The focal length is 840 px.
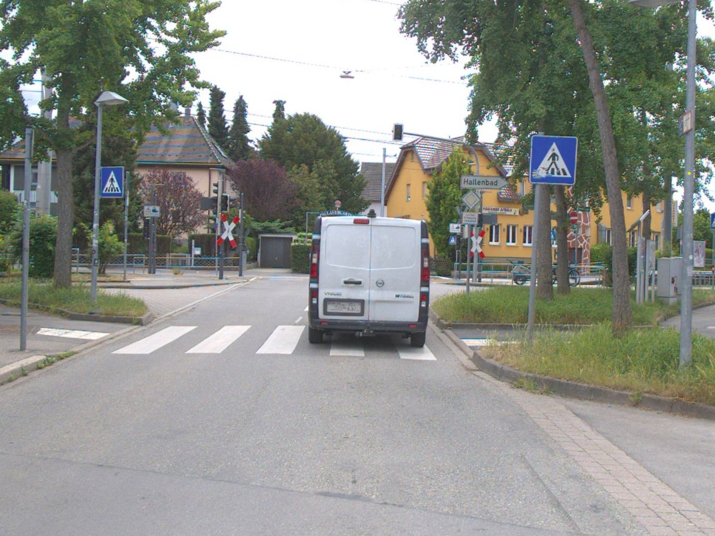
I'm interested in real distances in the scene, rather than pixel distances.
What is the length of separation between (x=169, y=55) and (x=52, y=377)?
1311 centimetres

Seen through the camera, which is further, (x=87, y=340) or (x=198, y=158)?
(x=198, y=158)

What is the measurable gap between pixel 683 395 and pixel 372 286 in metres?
5.19

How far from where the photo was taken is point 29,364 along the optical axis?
1020 cm

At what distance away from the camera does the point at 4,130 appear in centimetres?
1852

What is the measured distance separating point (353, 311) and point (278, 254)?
50.6m

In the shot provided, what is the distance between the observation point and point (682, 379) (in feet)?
27.4

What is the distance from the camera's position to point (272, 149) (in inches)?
3057

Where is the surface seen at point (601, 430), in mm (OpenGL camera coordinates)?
(2133, -1352, -7333)

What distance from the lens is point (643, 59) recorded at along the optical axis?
17814mm

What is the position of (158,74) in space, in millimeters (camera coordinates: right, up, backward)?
(-4833, 4482, -20608)

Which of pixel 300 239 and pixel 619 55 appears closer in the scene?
pixel 619 55

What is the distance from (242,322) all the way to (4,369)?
23.3ft

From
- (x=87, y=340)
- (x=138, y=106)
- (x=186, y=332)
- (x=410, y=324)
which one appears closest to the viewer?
(x=410, y=324)

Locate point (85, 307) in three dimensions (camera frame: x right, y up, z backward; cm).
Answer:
(-526, -74, -1658)

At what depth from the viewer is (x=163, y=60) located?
21.2 m

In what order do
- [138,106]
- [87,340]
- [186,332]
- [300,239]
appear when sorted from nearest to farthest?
[87,340] → [186,332] → [138,106] → [300,239]

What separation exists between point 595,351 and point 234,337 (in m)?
6.36

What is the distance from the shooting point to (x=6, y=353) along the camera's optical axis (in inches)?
437

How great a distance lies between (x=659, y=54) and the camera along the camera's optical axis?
18447mm

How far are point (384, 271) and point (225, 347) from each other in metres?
2.59

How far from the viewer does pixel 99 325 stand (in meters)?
15.3

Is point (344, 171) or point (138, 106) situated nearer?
point (138, 106)
